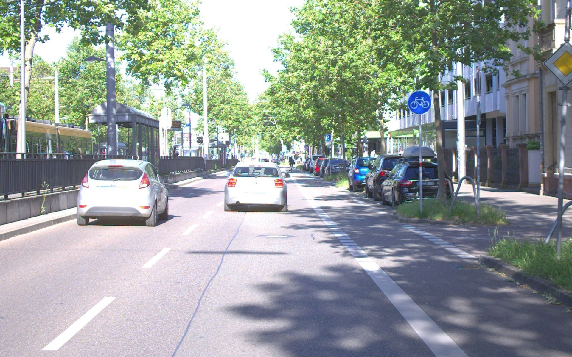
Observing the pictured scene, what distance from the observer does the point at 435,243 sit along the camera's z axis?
18.5 meters

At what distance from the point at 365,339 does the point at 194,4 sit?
164 ft

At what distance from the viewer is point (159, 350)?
26.6ft

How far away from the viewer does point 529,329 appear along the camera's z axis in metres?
9.35

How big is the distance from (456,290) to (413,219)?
1287 cm

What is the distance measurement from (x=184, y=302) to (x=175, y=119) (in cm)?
4456

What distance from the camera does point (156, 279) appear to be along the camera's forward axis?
12617 mm

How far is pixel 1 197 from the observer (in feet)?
65.9

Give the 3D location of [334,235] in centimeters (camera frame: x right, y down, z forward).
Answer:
(96, 115, 1957)

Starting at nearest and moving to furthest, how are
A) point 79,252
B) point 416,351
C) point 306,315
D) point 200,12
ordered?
1. point 416,351
2. point 306,315
3. point 79,252
4. point 200,12

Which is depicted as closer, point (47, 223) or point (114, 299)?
point (114, 299)

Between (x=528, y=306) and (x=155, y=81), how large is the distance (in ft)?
166

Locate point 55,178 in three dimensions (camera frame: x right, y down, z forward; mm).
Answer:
(-5466, 100, 24399)

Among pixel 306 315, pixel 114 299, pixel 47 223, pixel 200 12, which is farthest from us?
pixel 200 12

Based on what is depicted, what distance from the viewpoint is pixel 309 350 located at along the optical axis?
8.16 m

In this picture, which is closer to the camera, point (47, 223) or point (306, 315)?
point (306, 315)

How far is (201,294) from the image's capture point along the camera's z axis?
447 inches

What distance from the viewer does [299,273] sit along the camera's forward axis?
13.2 m

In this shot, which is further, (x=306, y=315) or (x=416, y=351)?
(x=306, y=315)

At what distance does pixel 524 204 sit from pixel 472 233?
372 inches

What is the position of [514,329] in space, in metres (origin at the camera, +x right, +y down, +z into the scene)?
(2.11, 1.40, 9.32)

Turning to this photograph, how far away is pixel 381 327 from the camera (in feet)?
30.6

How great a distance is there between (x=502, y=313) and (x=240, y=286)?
3183mm
